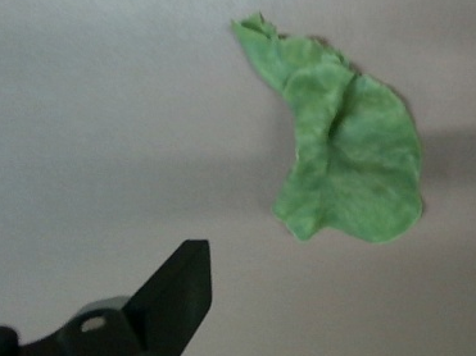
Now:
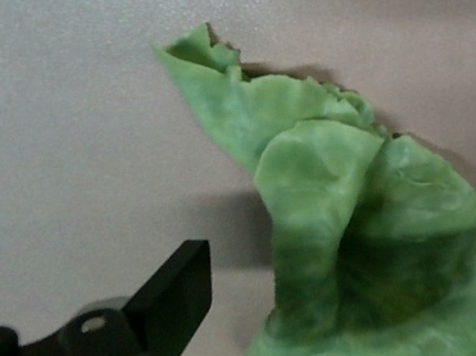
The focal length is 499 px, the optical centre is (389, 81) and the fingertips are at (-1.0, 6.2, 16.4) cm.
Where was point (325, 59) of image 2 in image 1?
[324, 33]
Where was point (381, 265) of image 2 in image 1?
[352, 145]
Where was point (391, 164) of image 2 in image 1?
[358, 89]
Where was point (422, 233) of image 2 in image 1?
[375, 127]
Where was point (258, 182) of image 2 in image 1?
[286, 95]
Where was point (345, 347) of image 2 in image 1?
[331, 185]
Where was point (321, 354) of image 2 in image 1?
[317, 189]
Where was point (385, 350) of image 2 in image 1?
[353, 188]
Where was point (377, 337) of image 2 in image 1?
[349, 179]
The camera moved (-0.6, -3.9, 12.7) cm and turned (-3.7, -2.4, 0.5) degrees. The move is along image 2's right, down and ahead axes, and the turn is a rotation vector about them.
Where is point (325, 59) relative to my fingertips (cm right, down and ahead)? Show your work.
Same point in image 1: (324, 33)
Lens distortion: small
Without the rotation = (324, 33) rotated by (3.7, 2.4, -0.5) degrees = (344, 1)
Shift in y = 1 - 59 = -58 px
Pixels from centre = 1 - 81 = -80 px
Depth = (focal length × move down - pixels from centre × move ahead) / shift = (499 × (-3.9) - (-80) × 12.7) / (-58) = (-1946.1 - (-1016)) / (-58) = -930.1 / (-58) = 16.0 cm
Right of the camera = (x - centre x) × depth / focal length = (325 - 389) × 16.0 / 499 = -2.1 cm
Down from the camera = (y - centre y) × depth / focal length = (59 - 81) × 16.0 / 499 = -0.7 cm
Offset = (right, down, depth) - fingertips = (-2.1, -0.7, 16.0) - (-1.0, 6.2, 16.4) = (-1.1, -6.9, -0.4) cm
Between the fingers? no
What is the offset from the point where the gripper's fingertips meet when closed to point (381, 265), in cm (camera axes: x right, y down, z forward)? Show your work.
Same point in image 1: (352, 145)
Lens distortion: small
Without the rotation = (352, 145) rotated by (3.7, 2.4, -0.5) degrees = (374, 113)
Shift in y = 113 - 265 = -152 px
Pixels from centre = 113 - 81 = 32 px
Depth = (focal length × move down - pixels from centre × move ahead) / shift = (499 × (-3.9) - 32 × 12.7) / (-152) = (-1946.1 - 406.4) / (-152) = -2352.5 / (-152) = 15.5 cm
Right of the camera = (x - centre x) × depth / focal length = (381 - 389) × 15.5 / 499 = -0.2 cm
Down from the camera = (y - centre y) × depth / focal length = (265 - 81) × 15.5 / 499 = 5.7 cm
Offset = (right, down, depth) - fingertips = (-0.2, 5.7, 15.5) - (-1.0, 6.2, 16.4) = (0.8, -0.5, -0.9) cm
Between the fingers? yes
